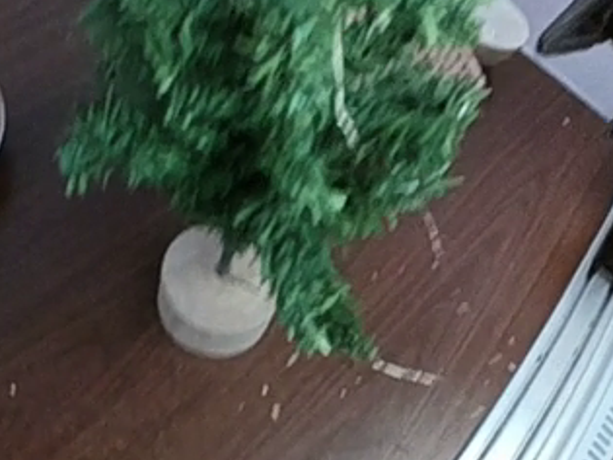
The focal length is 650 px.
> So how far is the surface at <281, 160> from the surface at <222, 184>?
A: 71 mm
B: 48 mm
B: 48 mm
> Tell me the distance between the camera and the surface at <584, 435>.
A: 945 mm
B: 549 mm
B: 549 mm
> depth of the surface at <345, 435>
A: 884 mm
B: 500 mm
B: 500 mm
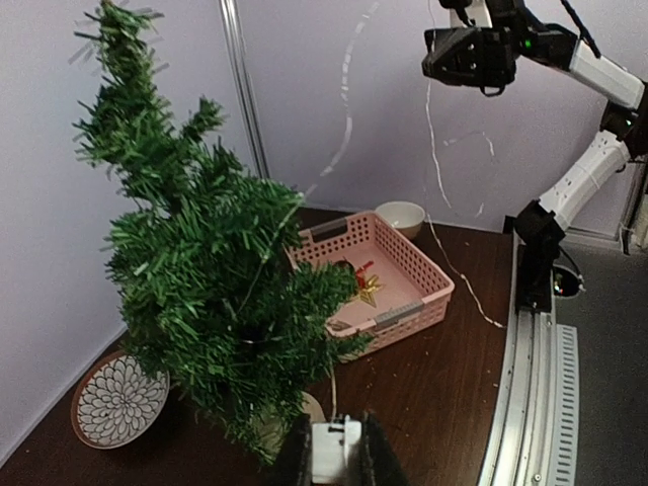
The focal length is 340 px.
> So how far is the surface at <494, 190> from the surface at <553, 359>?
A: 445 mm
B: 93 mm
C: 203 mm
A: 445 mm
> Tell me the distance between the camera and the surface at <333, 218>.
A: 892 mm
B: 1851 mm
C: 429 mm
A: 892 mm
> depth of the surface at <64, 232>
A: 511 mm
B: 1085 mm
A: 511 mm
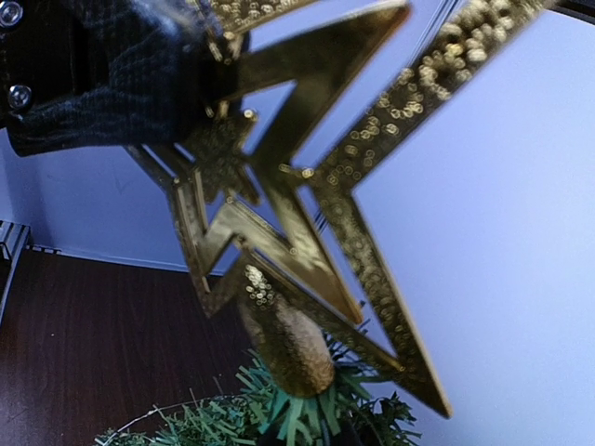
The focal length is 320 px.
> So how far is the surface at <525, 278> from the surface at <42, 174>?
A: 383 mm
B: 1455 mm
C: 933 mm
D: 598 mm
C: 933 mm
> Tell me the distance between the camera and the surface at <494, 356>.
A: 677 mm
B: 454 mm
B: 454 mm
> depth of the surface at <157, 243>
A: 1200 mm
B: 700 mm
B: 700 mm
